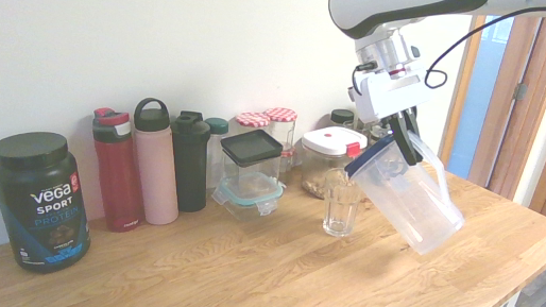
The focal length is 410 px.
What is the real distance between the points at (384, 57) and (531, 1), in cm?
27.1
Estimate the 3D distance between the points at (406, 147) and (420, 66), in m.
0.156
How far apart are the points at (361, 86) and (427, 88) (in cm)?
18.1
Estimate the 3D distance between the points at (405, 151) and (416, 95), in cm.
10.8
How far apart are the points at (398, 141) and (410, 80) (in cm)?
11.7
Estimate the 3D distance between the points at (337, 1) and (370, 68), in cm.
14.5
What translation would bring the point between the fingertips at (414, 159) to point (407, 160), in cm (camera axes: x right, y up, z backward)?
-1.4, -0.2, 0.1
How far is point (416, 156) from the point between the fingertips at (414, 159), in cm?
1.5
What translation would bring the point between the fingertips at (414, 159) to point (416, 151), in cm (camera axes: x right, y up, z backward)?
0.3, 1.5, 0.4
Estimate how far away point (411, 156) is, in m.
0.747
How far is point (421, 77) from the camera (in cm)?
78.1
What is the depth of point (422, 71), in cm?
78.0
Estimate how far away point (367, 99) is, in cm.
67.7
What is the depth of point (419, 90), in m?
0.769
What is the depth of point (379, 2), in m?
0.557
